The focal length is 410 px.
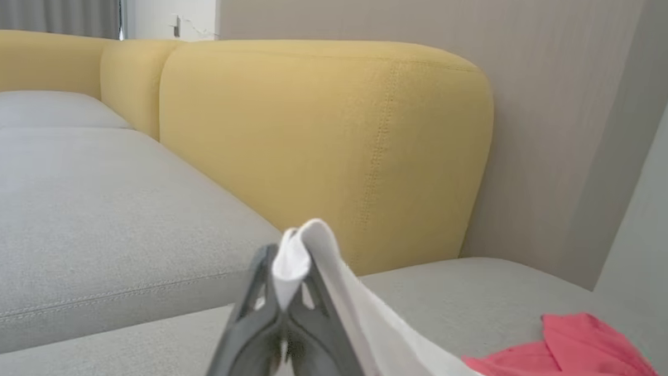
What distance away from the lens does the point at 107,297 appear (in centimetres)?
46.2

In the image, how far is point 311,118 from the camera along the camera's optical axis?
72.3cm

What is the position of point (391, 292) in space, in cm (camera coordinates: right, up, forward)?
(6.9, -12.9, 49.9)

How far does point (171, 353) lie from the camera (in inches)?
12.92

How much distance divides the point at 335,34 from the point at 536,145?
0.634 meters

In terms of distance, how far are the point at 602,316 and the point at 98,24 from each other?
144.09 inches

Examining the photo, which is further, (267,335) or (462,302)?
(462,302)

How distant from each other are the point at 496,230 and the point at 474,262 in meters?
0.177

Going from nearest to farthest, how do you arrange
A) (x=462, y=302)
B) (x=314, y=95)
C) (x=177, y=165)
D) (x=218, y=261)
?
(x=462, y=302) < (x=218, y=261) < (x=314, y=95) < (x=177, y=165)

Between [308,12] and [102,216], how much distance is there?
2.952ft

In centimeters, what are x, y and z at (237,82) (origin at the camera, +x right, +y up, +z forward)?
(-22.4, 24.5, 94.5)

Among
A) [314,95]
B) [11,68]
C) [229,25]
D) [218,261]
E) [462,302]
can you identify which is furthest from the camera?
[11,68]

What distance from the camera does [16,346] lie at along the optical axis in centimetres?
39.1

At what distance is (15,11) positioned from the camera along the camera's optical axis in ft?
8.835

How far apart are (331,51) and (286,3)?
68.7cm

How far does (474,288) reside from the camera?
54.6 centimetres

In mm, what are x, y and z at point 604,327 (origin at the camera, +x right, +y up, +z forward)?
(279, -145, 438)

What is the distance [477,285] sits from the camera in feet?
1.838

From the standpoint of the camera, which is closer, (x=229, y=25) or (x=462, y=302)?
(x=462, y=302)

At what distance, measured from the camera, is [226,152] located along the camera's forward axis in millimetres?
1001

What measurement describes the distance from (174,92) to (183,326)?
108.9 centimetres

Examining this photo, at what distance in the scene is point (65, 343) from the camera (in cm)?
33.4

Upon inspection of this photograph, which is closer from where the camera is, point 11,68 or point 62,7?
point 11,68
